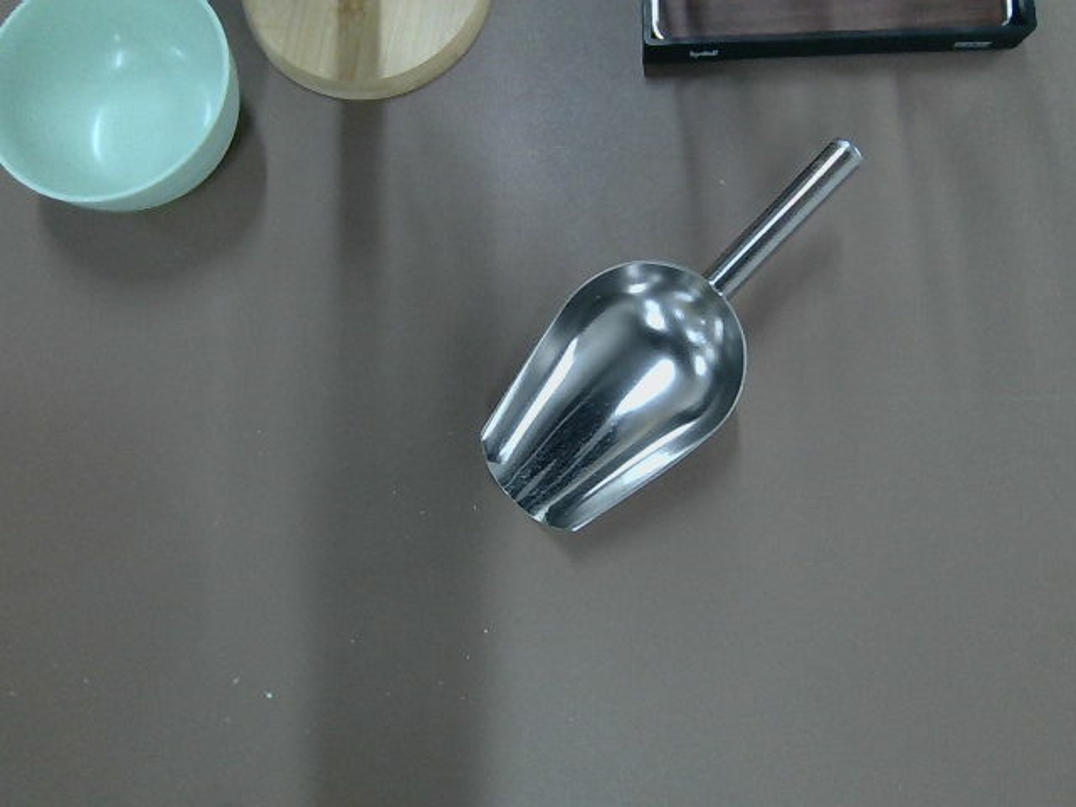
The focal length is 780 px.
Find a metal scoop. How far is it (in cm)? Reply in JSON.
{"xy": [632, 377], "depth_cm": 39.2}
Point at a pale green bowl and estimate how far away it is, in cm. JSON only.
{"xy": [118, 88], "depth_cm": 44.6}
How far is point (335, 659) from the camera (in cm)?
40.5
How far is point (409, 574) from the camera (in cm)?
40.9
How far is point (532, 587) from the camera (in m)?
0.404
